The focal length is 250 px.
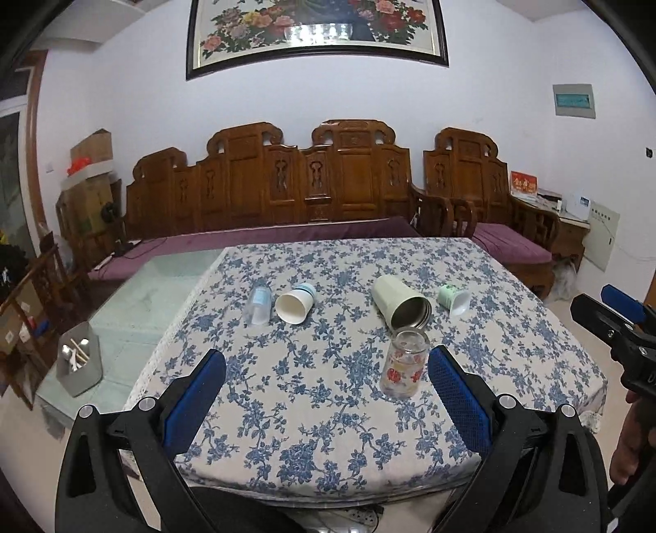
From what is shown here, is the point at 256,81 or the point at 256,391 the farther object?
the point at 256,81

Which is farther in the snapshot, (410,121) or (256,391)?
(410,121)

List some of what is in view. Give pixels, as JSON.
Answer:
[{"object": "glass cup", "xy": [404, 366]}]

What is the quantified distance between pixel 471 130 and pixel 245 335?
1.86 meters

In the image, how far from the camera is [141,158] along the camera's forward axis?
4.571ft

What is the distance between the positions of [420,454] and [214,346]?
42.0cm

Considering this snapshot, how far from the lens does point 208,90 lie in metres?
1.22

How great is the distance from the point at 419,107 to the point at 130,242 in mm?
2226

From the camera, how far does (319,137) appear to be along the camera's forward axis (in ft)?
4.58

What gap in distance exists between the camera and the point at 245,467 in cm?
25.4

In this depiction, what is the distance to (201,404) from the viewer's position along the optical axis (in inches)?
3.22

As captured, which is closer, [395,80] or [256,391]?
[256,391]

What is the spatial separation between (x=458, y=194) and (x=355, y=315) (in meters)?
1.41

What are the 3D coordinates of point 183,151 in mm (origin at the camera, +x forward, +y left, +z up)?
(1412, 1022, 902)

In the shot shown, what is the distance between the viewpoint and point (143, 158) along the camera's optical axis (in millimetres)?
1375

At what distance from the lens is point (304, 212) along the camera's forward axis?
152.7 centimetres

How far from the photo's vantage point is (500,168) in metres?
1.40

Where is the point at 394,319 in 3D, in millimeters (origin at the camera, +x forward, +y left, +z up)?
(488, -133, -80)
